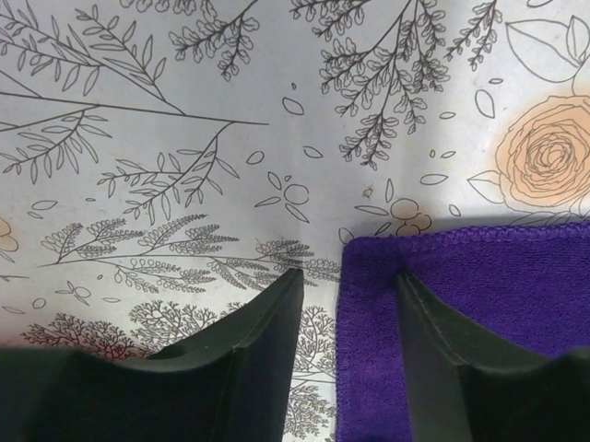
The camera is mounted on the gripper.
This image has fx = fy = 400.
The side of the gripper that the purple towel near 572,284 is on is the right.
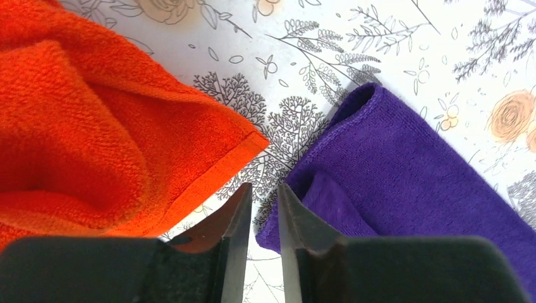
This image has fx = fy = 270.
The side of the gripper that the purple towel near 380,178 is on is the right.
